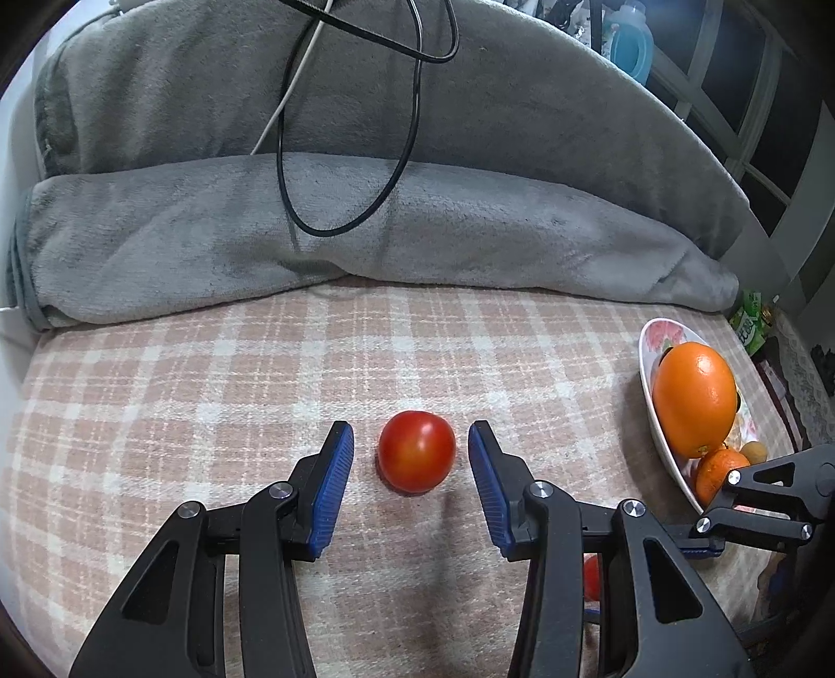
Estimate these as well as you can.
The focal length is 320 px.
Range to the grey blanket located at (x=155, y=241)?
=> about 13.4 centimeters
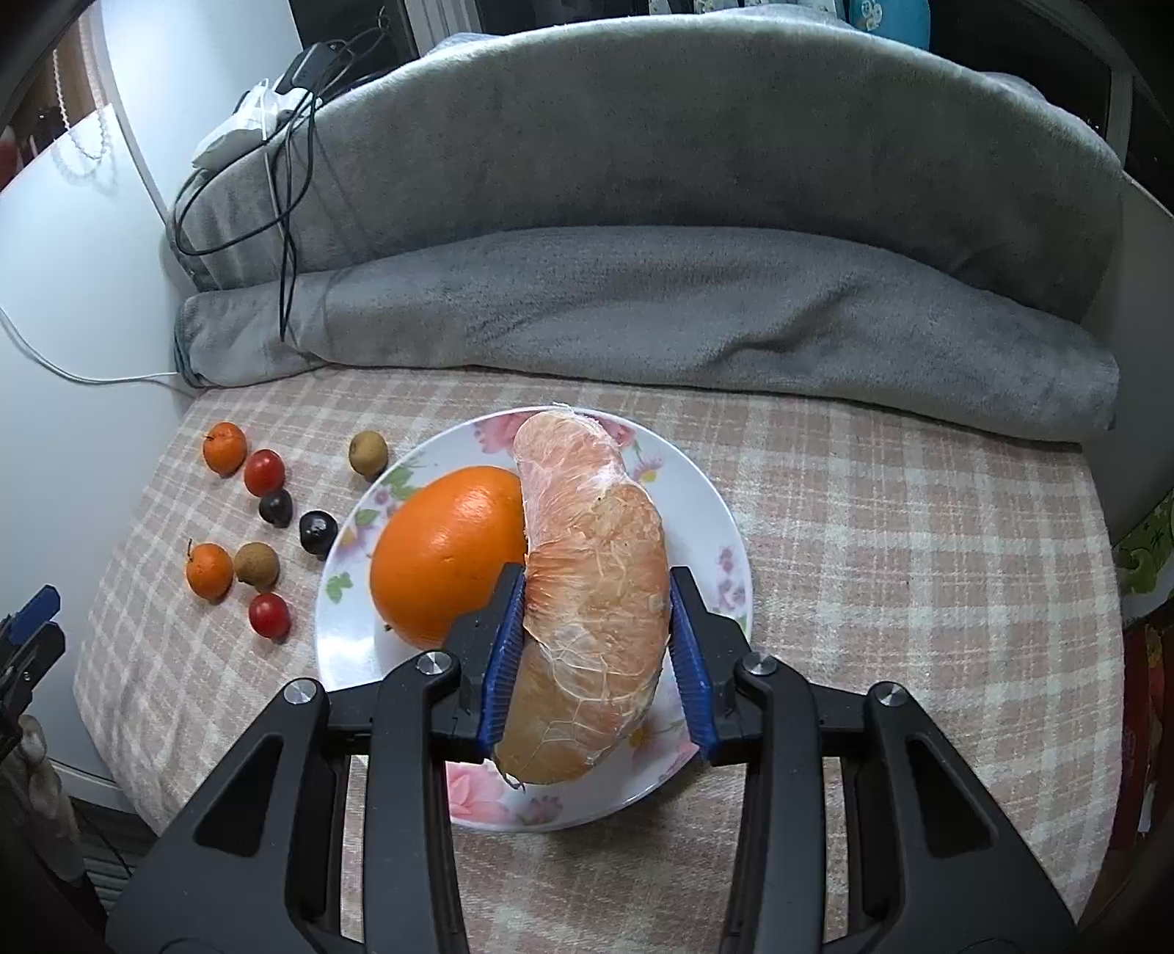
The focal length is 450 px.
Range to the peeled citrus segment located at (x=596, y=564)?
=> about 10.4 centimeters
